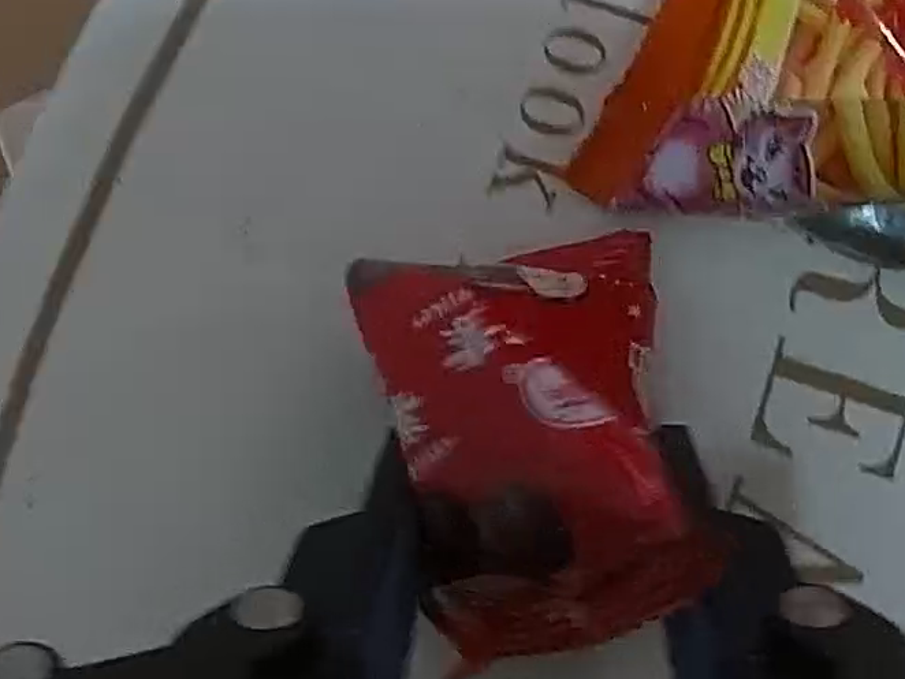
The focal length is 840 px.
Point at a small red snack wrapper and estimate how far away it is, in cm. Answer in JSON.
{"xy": [562, 540], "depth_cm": 8.9}
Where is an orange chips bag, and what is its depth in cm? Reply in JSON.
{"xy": [851, 40], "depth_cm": 12.4}
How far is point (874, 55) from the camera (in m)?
0.123
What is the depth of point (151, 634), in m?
0.116
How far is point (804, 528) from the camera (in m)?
0.123
